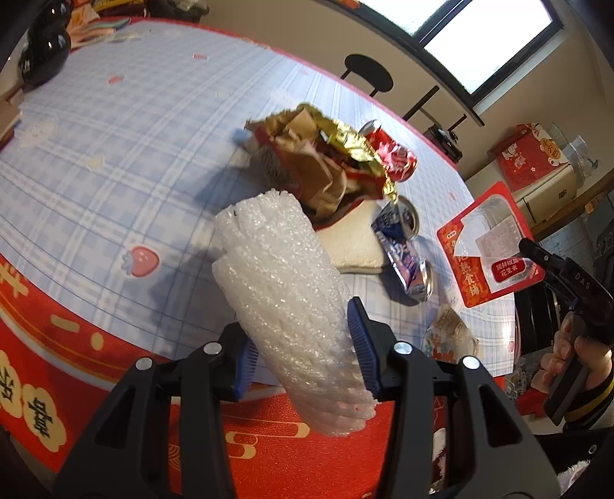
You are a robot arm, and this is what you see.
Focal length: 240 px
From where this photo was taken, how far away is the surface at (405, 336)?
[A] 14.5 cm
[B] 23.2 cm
[B]
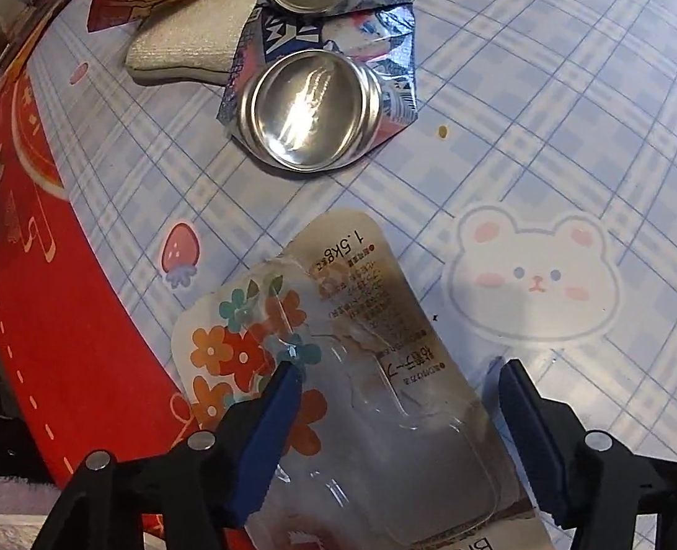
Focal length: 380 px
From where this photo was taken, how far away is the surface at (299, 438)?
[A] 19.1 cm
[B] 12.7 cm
[B]
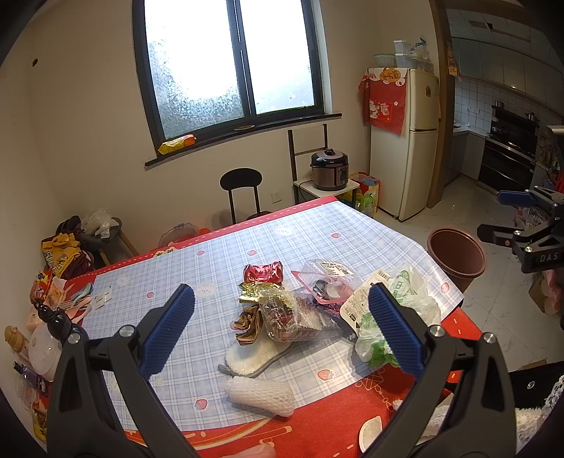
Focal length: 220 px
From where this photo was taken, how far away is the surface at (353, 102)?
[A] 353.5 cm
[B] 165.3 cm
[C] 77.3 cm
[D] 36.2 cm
[B]
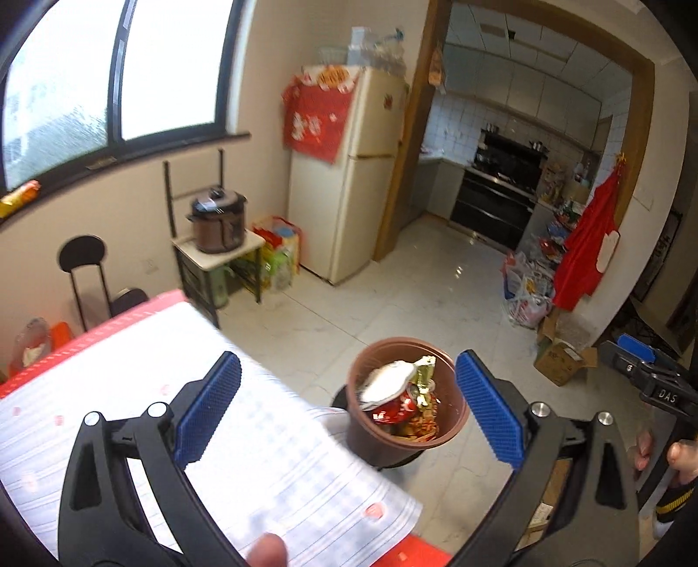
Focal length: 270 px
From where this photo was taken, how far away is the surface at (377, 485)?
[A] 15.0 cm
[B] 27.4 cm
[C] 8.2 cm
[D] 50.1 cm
[B]
